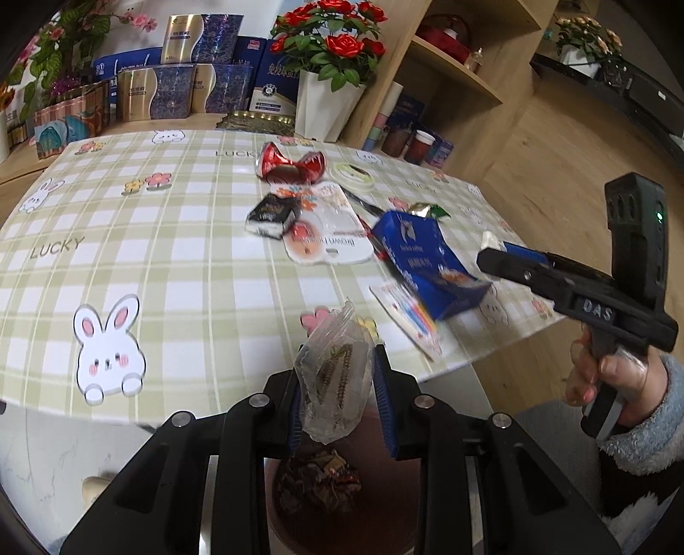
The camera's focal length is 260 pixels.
The spot at pixel (371, 208) — depth? Roughly is fine. Answer: approx. 40 centimeters
The spot at pixel (343, 133) — depth? Roughly is fine. Answer: approx. 69 centimeters
The spot at pixel (268, 262) — depth? Roughly is fine. Answer: approx. 27 centimeters
The spot at pixel (316, 453) — depth? Roughly is fine. Answer: approx. 46 centimeters
